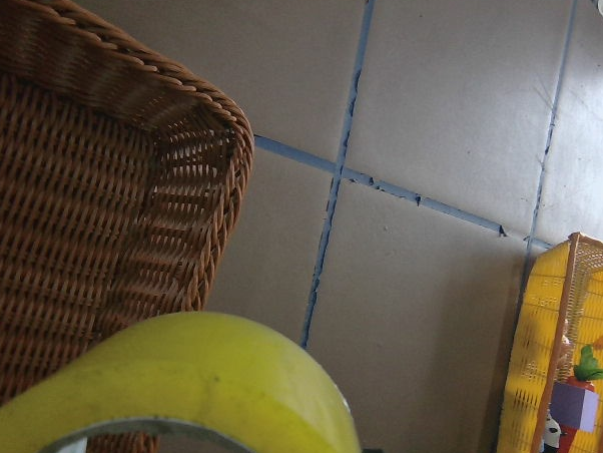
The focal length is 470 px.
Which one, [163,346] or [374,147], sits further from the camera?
[374,147]

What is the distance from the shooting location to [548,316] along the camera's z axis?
0.567 meters

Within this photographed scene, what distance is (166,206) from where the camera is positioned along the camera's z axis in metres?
0.305

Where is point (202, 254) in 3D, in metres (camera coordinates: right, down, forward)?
(-0.058, 0.016, 0.277)

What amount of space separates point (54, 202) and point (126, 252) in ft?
0.171

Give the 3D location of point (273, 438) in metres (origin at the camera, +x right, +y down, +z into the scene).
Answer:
(-0.006, 0.048, 0.106)

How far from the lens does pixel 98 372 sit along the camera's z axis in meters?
0.109

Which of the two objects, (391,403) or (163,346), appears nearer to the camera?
(163,346)

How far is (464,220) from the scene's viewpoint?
1.695 ft

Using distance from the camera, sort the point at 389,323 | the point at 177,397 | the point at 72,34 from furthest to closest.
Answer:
the point at 389,323, the point at 72,34, the point at 177,397

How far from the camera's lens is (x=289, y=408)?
0.108 m

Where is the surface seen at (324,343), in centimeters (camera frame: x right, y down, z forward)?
(2.0, 10.4, 41.5)

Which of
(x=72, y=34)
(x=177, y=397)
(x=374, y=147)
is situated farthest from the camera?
(x=374, y=147)

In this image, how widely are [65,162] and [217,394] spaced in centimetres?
22.8

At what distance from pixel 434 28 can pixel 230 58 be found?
0.233 metres

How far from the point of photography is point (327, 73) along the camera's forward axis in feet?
1.295

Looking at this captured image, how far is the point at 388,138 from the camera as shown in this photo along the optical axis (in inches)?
17.35

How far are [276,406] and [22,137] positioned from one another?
24.1 centimetres

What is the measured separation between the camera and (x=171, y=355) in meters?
0.112

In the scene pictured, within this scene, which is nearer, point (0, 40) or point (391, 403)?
point (0, 40)

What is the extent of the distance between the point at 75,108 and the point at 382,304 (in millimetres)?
312

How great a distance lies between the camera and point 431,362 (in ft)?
1.647

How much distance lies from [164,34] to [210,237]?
0.145 m
